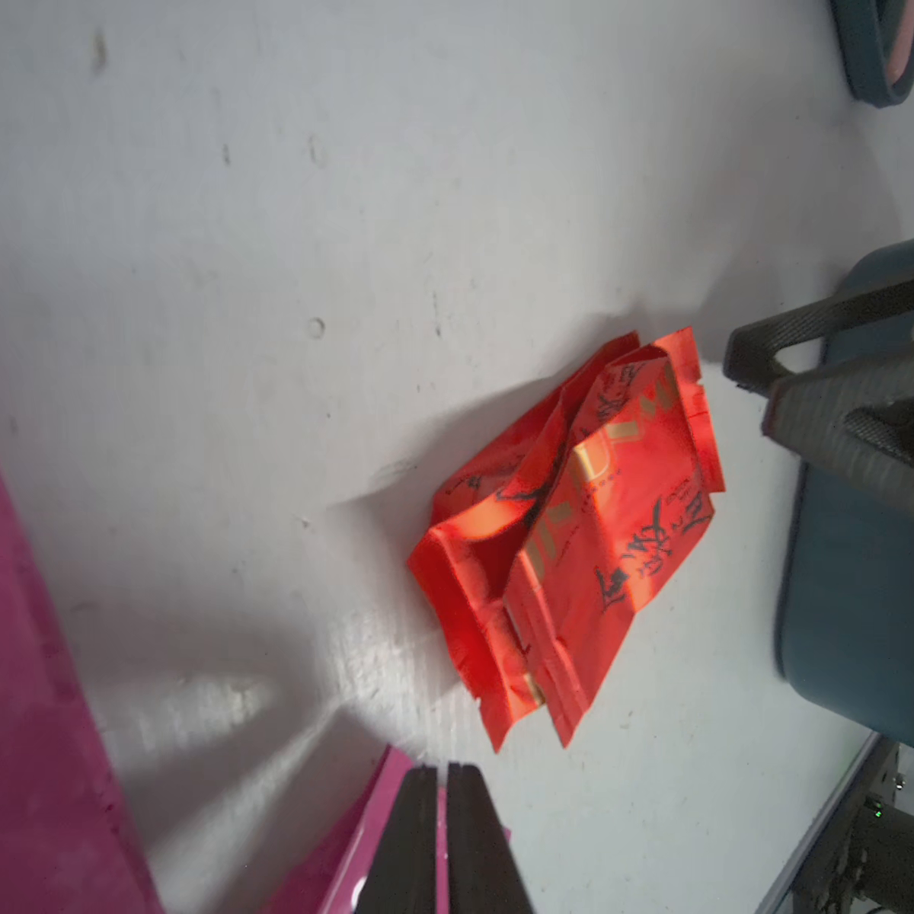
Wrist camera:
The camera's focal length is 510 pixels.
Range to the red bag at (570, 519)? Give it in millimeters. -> Approximately 124 mm.
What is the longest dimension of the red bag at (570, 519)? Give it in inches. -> Approximately 4.3 in.
